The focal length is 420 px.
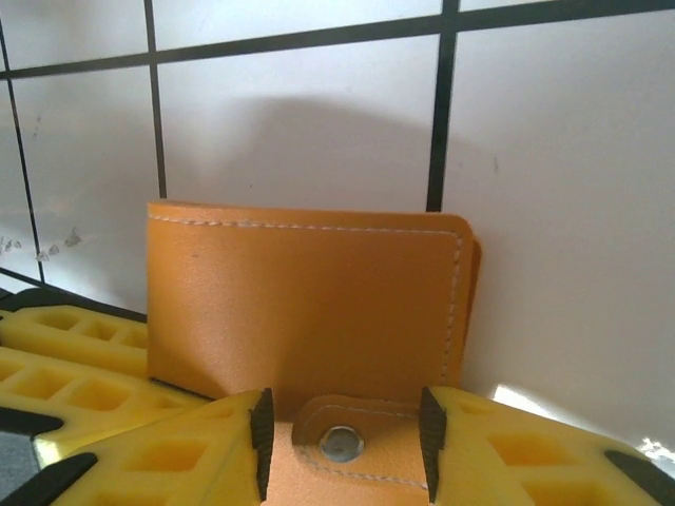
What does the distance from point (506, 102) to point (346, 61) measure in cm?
4.1

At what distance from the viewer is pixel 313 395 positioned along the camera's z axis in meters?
0.10

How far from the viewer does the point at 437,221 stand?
3.34 inches

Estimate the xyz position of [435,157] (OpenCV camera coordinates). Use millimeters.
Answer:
(23, -23, 98)

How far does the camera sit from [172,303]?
0.10 metres

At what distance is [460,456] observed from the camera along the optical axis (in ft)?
0.21

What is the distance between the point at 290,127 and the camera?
0.12 metres

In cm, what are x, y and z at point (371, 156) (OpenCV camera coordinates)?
(0.9, -2.6, 10.6)

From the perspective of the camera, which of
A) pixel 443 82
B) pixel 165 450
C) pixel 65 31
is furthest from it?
pixel 65 31

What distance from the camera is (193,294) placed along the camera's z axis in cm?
9.9

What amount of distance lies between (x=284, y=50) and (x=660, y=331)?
4.33 inches

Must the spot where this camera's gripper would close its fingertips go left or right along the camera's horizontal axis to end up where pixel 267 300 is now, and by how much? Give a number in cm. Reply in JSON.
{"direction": "left", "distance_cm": 1.8}

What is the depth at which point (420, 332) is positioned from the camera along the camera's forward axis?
0.09 metres

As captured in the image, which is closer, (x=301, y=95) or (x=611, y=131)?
(x=611, y=131)

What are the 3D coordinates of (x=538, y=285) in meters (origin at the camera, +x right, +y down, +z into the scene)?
(0.045, 0.006, 0.092)

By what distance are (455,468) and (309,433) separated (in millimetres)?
41

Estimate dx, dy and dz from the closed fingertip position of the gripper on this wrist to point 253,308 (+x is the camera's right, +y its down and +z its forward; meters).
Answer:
(-0.021, -0.023, 0.004)

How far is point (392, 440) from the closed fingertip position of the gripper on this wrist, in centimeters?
1.3

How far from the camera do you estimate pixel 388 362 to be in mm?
93

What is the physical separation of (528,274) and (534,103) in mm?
36

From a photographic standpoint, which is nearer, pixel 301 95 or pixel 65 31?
pixel 301 95

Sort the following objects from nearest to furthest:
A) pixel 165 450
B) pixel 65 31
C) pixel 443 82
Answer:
pixel 165 450, pixel 443 82, pixel 65 31

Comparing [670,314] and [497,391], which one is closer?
[670,314]

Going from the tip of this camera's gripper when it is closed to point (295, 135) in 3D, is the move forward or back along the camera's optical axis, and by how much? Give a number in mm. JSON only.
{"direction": "forward", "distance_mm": 22}

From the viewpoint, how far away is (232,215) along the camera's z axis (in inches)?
3.68

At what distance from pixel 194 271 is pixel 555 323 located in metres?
0.08

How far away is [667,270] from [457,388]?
0.05 m
